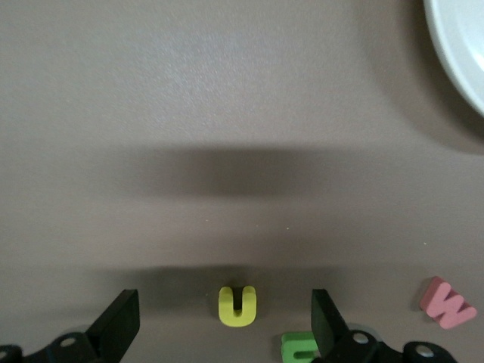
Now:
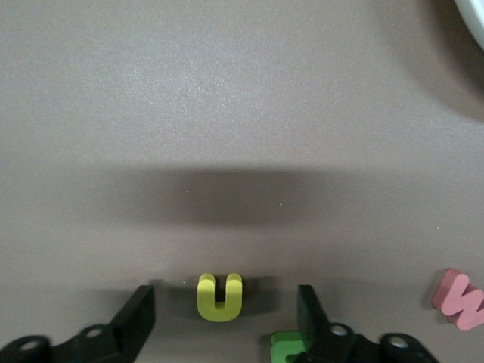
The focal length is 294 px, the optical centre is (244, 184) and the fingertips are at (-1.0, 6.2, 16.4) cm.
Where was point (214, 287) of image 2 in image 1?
[233, 298]
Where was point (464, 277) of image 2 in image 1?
[447, 285]
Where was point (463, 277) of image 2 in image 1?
[446, 285]
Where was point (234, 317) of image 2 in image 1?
[250, 322]
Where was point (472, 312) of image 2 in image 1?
[453, 314]
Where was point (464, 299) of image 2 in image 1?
[447, 302]
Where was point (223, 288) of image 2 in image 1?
[240, 298]
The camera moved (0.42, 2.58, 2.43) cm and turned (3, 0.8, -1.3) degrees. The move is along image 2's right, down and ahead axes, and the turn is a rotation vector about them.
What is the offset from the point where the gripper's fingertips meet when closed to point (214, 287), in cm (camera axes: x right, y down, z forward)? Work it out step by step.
Match in image 1: (233, 298)
Lens distortion: small
Without the rotation = (233, 298) rotated by (-3, -0.8, 1.3) degrees = (226, 316)
Parallax in y = 316 - 287 = 29 px
Pixels from centre = 316 - 184 = 132 px
Depth = (focal length * move down - pixels from centre * move ahead) / parallax = (294 * 2.58 - 132 * 2.43) / 29 = (758.52 - 320.76) / 29 = 437.76 / 29 = 15.1 cm
Right of the camera = (x - centre x) * depth / focal length = (214 - 244) * 15.1 / 294 = -1.5 cm
Down from the camera = (y - centre y) * depth / focal length = (287 - 184) * 15.1 / 294 = 5.3 cm
Offset = (right, down, depth) - fingertips = (-1.5, 5.3, 15.1) - (-1.0, 6.2, 16.4) = (-0.5, -0.9, -1.3) cm
Would the fingertips close on that exact spot? maybe
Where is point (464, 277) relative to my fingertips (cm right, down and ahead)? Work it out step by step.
Match in image 1: (447, 285)
Lens distortion: small
Without the rotation = (447, 285) rotated by (-3, -0.8, 1.3) degrees = (442, 306)
Parallax in y = 306 - 277 = 29 px
Pixels from centre = 306 - 184 = 122 px
Depth = (focal length * move down - pixels from centre * move ahead) / parallax = (294 * 2.58 - 122 * 2.43) / 29 = (758.52 - 296.46) / 29 = 462.06 / 29 = 15.9 cm
Right of the camera = (x - centre x) * depth / focal length = (464 - 244) * 15.9 / 294 = 11.9 cm
Down from the camera = (y - centre y) * depth / focal length = (277 - 184) * 15.9 / 294 = 5.0 cm
Offset = (right, down, depth) - fingertips = (11.9, 5.0, 15.9) - (-1.0, 6.2, 16.4) = (12.9, -1.2, -0.5) cm
Would the fingertips close on that exact spot? no
